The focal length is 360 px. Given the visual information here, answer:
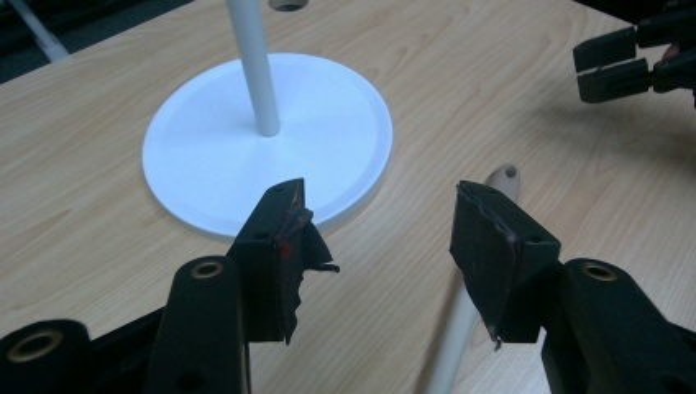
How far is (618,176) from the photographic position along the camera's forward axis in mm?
291

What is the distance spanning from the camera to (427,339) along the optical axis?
0.223 m

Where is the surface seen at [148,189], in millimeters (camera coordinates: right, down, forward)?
(-161, -6, 285)

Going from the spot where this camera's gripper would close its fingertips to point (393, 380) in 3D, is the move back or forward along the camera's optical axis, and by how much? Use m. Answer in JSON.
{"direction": "forward", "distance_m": 0.099}

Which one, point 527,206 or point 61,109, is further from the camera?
point 61,109

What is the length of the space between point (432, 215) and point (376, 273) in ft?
0.209

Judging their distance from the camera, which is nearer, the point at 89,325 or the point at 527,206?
the point at 89,325

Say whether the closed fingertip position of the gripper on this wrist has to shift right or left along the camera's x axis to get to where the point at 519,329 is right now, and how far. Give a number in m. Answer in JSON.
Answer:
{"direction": "right", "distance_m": 0.028}

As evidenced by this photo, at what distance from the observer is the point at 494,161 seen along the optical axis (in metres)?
0.300

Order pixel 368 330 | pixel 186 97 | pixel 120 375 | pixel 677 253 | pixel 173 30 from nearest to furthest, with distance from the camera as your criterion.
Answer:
pixel 120 375
pixel 368 330
pixel 677 253
pixel 186 97
pixel 173 30

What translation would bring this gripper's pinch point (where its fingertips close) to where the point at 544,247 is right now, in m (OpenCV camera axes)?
(0.030, 0.008, -0.039)

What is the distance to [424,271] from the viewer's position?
0.811 feet

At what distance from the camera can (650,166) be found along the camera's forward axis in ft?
0.972

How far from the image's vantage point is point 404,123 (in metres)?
0.324

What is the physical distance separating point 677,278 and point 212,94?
394 millimetres

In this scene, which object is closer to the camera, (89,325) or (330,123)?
(89,325)

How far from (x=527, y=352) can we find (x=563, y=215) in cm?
11.1

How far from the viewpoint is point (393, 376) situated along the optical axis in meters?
0.212

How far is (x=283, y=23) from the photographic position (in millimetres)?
413

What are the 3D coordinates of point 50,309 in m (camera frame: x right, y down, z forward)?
(-0.197, 0.074, 0.234)

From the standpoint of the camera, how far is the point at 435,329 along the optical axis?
0.742ft

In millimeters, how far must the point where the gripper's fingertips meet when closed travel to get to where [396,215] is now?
163

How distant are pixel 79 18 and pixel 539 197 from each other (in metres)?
1.843

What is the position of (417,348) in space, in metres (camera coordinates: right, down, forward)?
(0.043, 0.094, 0.220)

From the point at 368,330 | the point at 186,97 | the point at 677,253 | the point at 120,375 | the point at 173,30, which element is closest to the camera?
the point at 120,375

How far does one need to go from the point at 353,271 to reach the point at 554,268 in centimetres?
18.2

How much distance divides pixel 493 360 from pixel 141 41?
452mm
